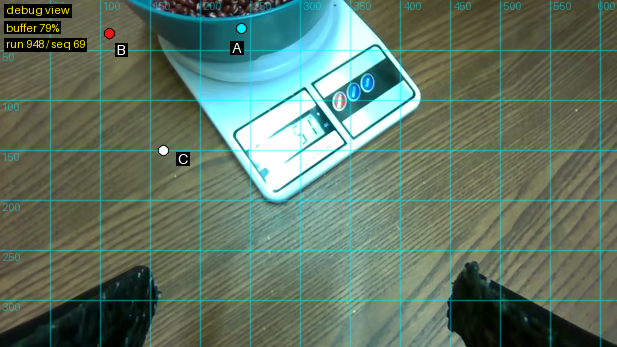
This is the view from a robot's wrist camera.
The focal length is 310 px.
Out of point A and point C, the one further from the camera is point C.
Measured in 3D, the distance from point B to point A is 7.2 inches.
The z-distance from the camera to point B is 11.0 inches.
